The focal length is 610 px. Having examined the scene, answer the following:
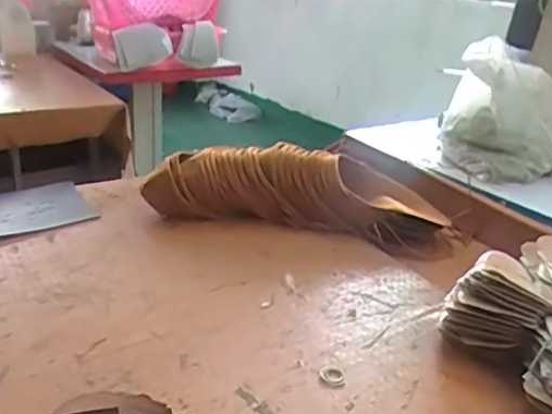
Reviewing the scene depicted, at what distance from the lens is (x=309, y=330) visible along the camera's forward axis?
0.756 meters

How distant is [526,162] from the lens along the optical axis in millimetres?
1139

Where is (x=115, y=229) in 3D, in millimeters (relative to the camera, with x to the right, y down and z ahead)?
(-264, 37, 991)

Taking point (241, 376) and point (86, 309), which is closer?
point (241, 376)

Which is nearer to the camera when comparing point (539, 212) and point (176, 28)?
point (539, 212)

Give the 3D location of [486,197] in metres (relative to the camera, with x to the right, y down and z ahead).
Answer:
(0.369, -0.016, 1.096)

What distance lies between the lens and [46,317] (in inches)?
28.85

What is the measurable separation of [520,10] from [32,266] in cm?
105.0

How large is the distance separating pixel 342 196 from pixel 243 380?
17.77 inches

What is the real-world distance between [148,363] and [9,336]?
0.172 meters

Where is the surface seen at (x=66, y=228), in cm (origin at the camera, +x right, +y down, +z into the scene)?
(-33.5, 3.4, 95.9)

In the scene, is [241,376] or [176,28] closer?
[241,376]

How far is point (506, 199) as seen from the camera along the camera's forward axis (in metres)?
1.069

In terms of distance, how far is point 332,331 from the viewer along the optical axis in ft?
2.494

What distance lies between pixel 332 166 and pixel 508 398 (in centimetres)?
49.0

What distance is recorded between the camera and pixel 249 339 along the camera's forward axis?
0.723 meters

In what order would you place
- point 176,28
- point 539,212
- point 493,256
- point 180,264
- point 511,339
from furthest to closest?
1. point 176,28
2. point 539,212
3. point 180,264
4. point 493,256
5. point 511,339

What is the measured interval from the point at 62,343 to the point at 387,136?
91.0cm

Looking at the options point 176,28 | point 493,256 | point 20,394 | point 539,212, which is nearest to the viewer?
point 20,394

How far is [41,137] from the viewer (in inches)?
63.83

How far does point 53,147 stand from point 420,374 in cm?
130.5

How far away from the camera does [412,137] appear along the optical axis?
54.40 inches

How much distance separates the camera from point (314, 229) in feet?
3.419
